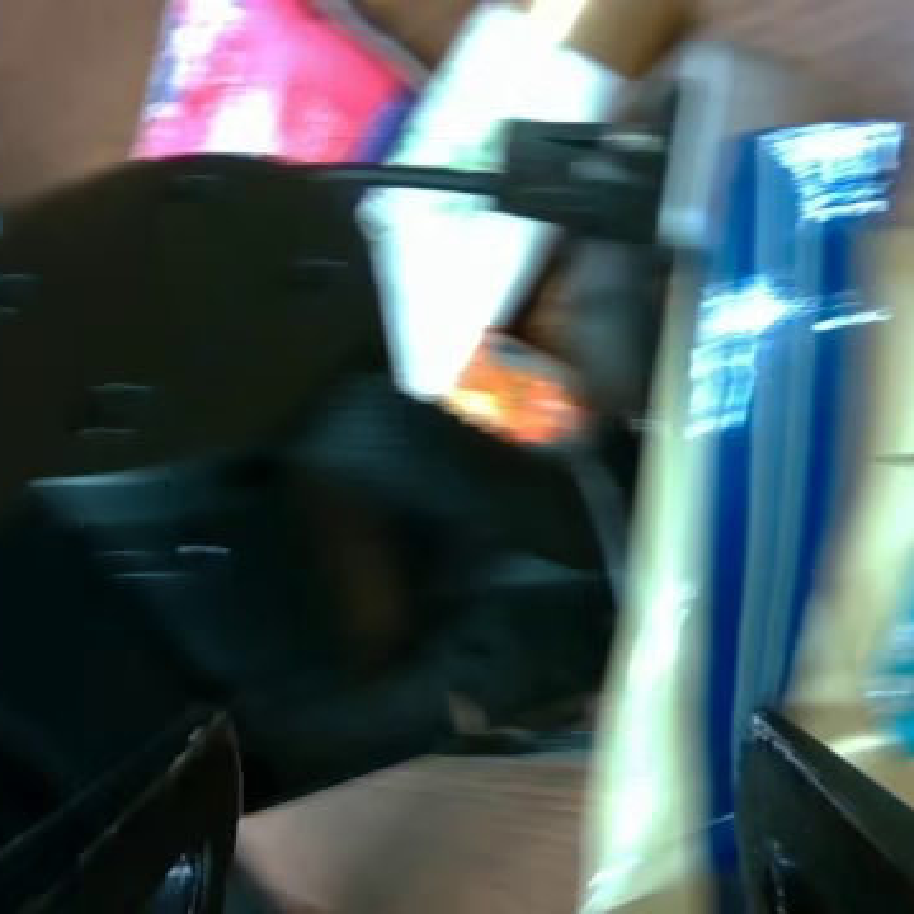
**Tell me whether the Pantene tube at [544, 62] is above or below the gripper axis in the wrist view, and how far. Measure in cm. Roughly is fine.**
8 centimetres up

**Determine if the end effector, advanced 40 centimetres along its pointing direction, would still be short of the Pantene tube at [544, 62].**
no

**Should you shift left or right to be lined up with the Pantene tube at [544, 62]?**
right

